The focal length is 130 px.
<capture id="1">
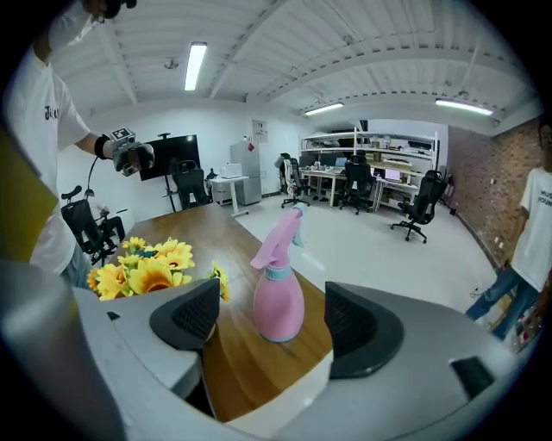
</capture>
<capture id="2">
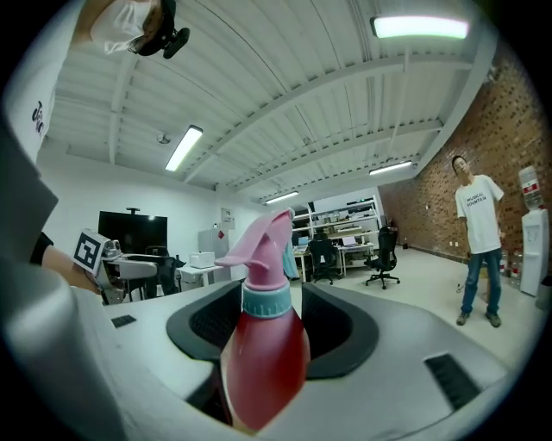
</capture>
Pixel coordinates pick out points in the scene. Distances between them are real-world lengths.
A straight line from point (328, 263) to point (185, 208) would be 11.5 feet long.
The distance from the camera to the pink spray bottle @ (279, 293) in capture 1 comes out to 0.5 feet.
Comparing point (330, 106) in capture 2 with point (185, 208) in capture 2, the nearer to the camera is point (330, 106) in capture 2.
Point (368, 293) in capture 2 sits 5.7 feet from the camera.
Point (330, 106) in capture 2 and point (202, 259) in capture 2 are 10.2 feet apart.
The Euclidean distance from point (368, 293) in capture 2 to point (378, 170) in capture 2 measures 9.0 feet.
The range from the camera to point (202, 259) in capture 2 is 6.4 feet.
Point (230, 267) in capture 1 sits 1.1 feet from the camera.
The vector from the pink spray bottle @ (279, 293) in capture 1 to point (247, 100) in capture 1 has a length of 13.0 feet.
